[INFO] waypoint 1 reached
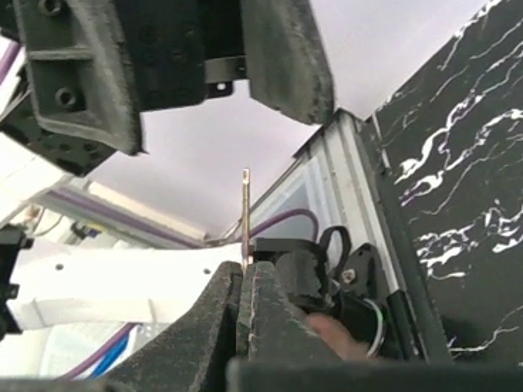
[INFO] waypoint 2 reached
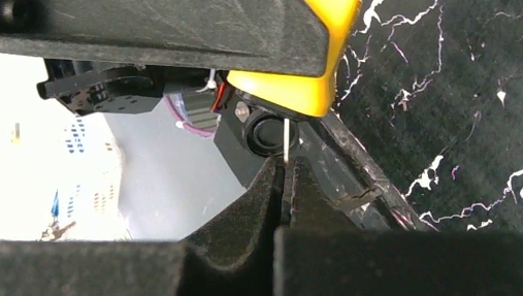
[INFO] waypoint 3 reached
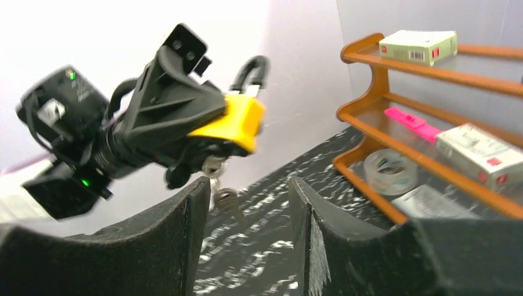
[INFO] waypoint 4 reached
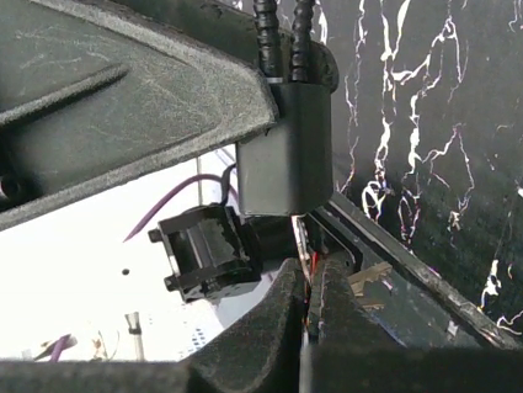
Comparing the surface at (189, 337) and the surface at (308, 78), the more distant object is the surface at (189, 337).
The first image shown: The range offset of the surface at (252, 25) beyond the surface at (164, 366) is 11.7 cm.
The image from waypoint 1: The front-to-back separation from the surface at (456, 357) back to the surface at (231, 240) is 41.4 cm.
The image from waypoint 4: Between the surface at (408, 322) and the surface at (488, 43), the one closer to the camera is the surface at (488, 43).
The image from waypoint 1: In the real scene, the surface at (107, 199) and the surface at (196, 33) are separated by 66.7 cm, point to point.
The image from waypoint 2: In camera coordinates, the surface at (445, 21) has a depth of 23.1 cm.
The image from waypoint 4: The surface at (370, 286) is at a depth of 47.7 cm.
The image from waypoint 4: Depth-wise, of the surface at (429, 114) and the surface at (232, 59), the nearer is the surface at (232, 59).
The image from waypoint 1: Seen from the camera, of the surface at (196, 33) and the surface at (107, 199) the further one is the surface at (107, 199).
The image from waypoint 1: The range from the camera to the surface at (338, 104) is 78.1 cm.
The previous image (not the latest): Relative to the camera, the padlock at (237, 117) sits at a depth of 16.8 cm.
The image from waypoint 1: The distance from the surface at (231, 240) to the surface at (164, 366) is 82.8 cm.
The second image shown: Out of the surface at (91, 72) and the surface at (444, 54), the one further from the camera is the surface at (91, 72).
